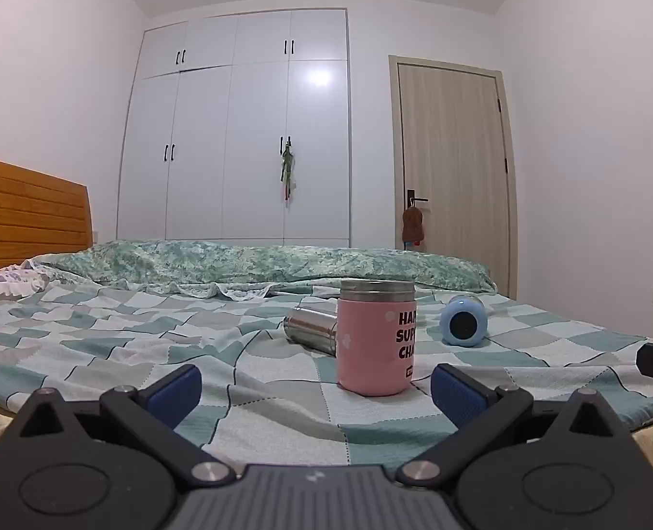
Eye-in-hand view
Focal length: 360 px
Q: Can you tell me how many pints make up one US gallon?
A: 8 pints
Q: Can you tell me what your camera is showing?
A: My gripper is facing a bed with a patterned cover, on which lie a pink container with a silver lid, a metal cup on its side and a rounded light blue object, with white wardrobes and a wooden door behind.
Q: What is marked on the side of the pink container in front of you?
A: Black capital lettering and pale spots
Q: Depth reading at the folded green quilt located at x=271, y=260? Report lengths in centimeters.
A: 121.6
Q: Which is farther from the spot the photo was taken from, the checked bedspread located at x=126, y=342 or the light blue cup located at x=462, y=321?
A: light blue cup
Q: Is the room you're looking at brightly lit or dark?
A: Brightly lit
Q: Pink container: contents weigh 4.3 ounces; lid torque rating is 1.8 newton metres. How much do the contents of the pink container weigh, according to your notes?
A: 4.3 ounces
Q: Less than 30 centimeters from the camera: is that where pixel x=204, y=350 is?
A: No.
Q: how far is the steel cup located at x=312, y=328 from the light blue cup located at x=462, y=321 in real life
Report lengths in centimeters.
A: 23.7
